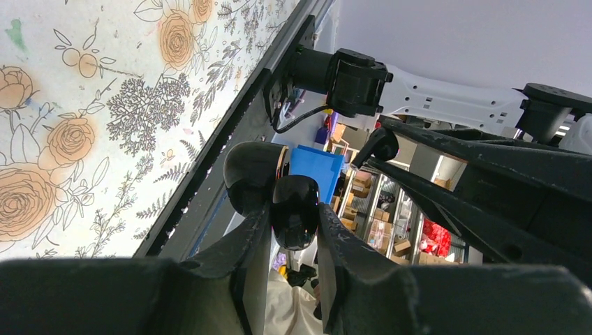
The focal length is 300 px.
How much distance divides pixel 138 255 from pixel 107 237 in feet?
0.154

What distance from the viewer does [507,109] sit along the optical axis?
41.1cm

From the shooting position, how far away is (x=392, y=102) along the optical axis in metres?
0.428

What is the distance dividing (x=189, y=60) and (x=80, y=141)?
11.0cm

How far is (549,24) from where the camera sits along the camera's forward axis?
0.589 metres

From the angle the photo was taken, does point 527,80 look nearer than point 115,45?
No

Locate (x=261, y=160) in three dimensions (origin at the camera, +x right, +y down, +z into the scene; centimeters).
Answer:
(-1.6, -0.4, 13.6)

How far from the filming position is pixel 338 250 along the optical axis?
0.282 feet

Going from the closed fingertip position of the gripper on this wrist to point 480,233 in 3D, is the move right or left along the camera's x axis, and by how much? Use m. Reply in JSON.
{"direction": "right", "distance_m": 0.092}

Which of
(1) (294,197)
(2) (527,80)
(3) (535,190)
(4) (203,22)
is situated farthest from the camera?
(2) (527,80)

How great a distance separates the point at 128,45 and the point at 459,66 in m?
0.753

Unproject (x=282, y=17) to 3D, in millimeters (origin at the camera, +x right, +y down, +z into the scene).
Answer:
(-20, -206, 403)

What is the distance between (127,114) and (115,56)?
3.8 centimetres

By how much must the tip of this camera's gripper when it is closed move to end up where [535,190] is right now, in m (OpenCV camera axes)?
(0.129, -0.008, 0.009)

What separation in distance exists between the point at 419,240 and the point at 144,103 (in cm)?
411.3

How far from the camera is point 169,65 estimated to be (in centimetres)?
22.6

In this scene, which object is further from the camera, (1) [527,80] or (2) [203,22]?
(1) [527,80]

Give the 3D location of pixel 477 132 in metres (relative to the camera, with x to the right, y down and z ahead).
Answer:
(0.117, -0.024, 0.193)

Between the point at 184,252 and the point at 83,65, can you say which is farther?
the point at 184,252

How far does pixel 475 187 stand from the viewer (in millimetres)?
188

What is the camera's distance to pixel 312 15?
50.4 cm

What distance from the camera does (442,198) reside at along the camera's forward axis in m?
0.153

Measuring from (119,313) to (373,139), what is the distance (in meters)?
0.143

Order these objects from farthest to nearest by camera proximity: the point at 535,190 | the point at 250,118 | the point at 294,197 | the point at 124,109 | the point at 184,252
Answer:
the point at 250,118 → the point at 184,252 → the point at 124,109 → the point at 535,190 → the point at 294,197

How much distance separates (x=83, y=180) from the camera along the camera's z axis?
0.599ft

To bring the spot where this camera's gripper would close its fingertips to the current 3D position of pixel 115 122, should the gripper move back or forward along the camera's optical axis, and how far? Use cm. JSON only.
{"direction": "forward", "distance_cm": 4.3}

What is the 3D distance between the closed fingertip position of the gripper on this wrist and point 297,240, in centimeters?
2.0
